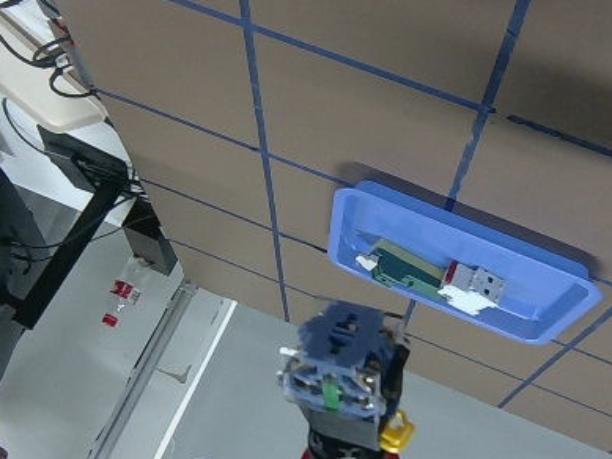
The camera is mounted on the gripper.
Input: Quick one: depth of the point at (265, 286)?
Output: 1.406m from the camera.
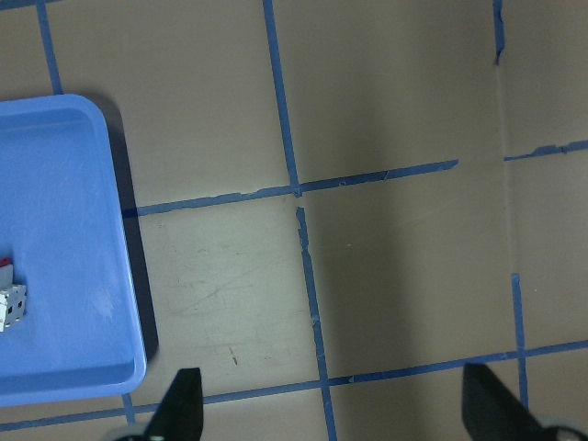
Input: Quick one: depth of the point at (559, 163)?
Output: 0.481m from the camera.
